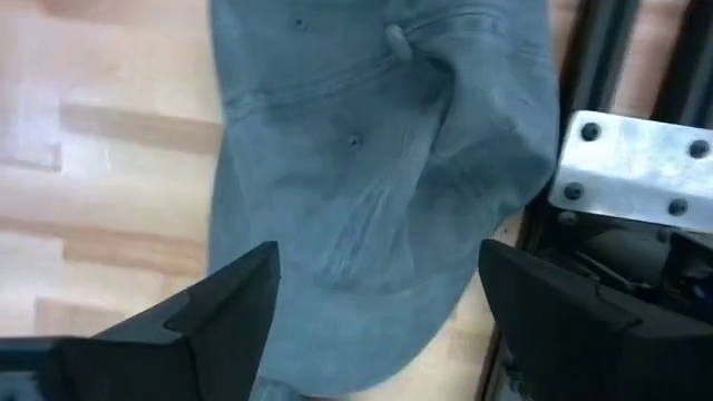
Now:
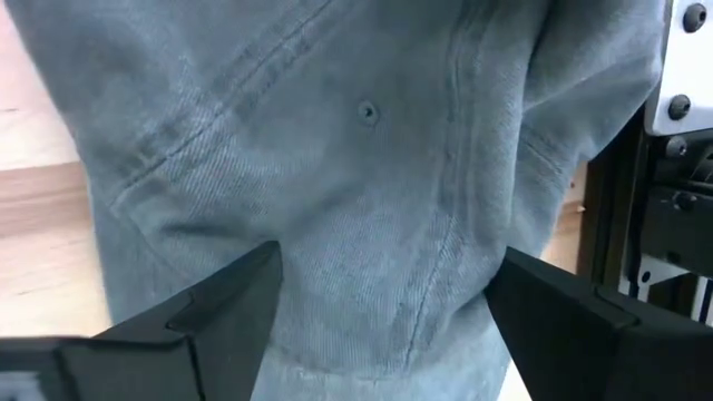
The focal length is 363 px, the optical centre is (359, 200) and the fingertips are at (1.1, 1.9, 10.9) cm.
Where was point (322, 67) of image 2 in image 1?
[335, 108]
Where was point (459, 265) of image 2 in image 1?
[364, 239]
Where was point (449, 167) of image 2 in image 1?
[381, 181]
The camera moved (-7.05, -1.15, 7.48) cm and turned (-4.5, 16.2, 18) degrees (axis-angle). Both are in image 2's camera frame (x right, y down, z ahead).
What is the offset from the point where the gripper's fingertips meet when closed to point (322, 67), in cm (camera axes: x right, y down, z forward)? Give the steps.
In image 1: (335, 108)
Lens distortion: small
Without the rotation = (335, 108) rotated by (4.5, -16.2, -18) degrees = (191, 100)
Parallax in x = 191 - 322 = -131 px
Pixels from centre = 191 - 359 = -168 px
Depth = (focal length * move right - pixels from centre * move ahead) / parallax = (363 * (-7.05) - (-168) * 7.48) / (-131) = (-2559.15 - (-1256.64)) / (-131) = -1302.51 / (-131) = 9.9 cm
Right of the camera = (x - centre x) * depth / focal length = (322 - 359) * 9.9 / 363 = -1.0 cm
Down from the camera = (y - centre y) * depth / focal length = (67 - 200) * 9.9 / 363 = -3.6 cm
From the fingertips = (right, down, depth) - fingertips = (-1.0, -3.6, 9.9) - (1.1, 1.9, 10.9) = (-2.1, -5.5, -1.0) cm
Would closing now pinch that exact spot? no
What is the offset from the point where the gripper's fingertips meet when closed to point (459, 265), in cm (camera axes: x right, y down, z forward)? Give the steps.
In image 1: (364, 239)
Lens distortion: small
Without the rotation = (364, 239) rotated by (4.5, -16.2, -18) degrees = (269, 224)
Parallax in x = 269 - 459 = -190 px
Pixels from centre = 269 - 359 = -90 px
Depth = (focal length * move right - pixels from centre * move ahead) / parallax = (363 * (-7.05) - (-90) * 7.48) / (-190) = (-2559.15 - (-673.2)) / (-190) = -1885.95 / (-190) = 9.9 cm
Right of the camera = (x - centre x) * depth / focal length = (459 - 359) * 9.9 / 363 = 2.7 cm
Down from the camera = (y - centre y) * depth / focal length = (265 - 200) * 9.9 / 363 = 1.8 cm
From the fingertips = (right, down, depth) - fingertips = (2.7, 1.8, 9.9) - (1.1, 1.9, 10.9) = (1.6, -0.1, -1.0) cm
Would closing now pinch that exact spot? yes
